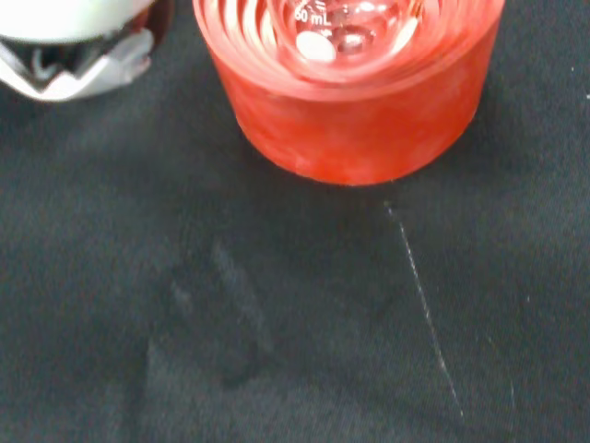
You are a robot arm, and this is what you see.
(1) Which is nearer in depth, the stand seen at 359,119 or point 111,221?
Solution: stand seen at 359,119
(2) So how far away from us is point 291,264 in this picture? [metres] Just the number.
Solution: 0.183
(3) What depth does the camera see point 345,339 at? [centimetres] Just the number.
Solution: 17.1
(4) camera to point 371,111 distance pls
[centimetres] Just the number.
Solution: 15.1
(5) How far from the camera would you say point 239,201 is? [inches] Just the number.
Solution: 7.7
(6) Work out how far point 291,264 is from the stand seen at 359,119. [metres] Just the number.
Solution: 0.054
